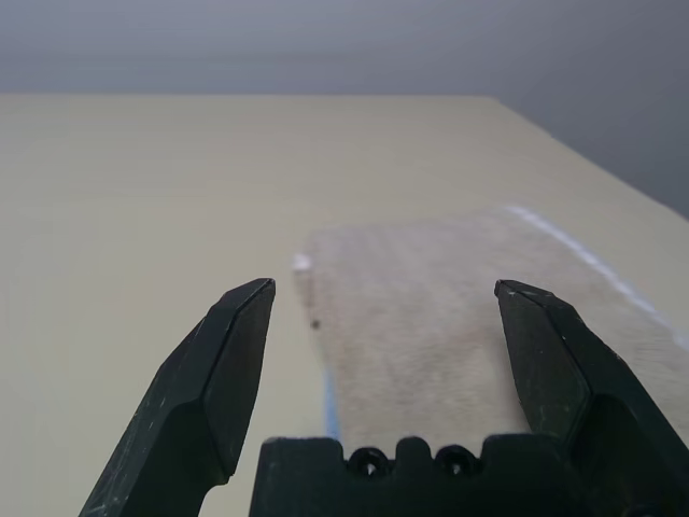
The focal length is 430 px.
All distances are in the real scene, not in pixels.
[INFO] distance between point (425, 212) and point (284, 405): 28.0 cm
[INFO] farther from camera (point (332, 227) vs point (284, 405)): point (332, 227)
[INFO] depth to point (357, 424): 21.6 cm
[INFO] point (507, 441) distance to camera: 6.2 cm
